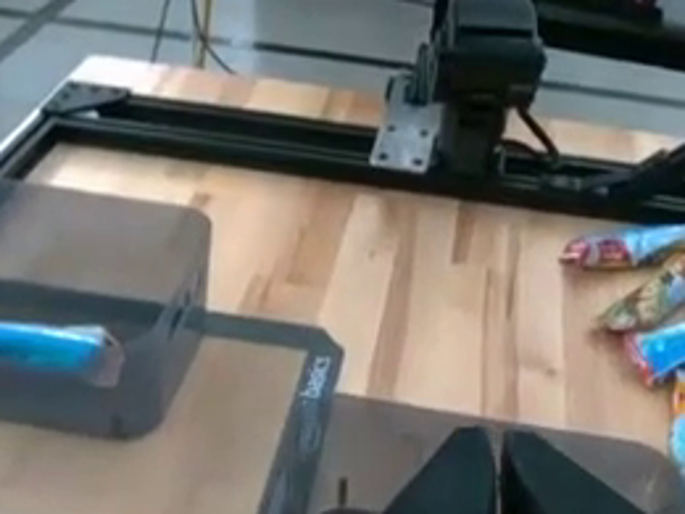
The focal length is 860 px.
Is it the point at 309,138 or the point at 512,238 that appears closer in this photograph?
the point at 512,238

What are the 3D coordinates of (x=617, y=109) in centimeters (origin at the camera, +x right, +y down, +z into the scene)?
(87.9, -46.8, 268.5)

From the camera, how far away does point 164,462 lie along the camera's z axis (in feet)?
1.628

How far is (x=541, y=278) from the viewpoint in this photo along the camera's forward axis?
655 millimetres

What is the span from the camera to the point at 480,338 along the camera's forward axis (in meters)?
0.594

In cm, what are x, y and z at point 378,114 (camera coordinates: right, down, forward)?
(3.7, -13.8, 84.9)

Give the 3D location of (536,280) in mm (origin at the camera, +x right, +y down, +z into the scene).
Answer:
(151, 19, 651)

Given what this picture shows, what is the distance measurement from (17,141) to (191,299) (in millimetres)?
301

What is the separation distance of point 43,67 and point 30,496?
263.0 centimetres

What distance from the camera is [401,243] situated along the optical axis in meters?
0.683

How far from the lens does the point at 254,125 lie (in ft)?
2.644

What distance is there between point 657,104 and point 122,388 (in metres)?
2.586

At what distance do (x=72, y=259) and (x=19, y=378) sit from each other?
125 mm

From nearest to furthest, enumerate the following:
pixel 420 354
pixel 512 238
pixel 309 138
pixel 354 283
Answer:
pixel 420 354 < pixel 354 283 < pixel 512 238 < pixel 309 138

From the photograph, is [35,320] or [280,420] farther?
[35,320]

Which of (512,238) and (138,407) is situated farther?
(512,238)

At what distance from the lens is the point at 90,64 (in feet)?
2.931

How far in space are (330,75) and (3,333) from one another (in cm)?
252.0

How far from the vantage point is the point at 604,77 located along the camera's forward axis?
2.869 meters

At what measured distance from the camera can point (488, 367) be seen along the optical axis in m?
0.571

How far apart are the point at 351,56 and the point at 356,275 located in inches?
100.12

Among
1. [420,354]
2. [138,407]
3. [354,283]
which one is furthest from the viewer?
[354,283]

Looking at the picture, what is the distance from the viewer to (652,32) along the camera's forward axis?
3.090 feet
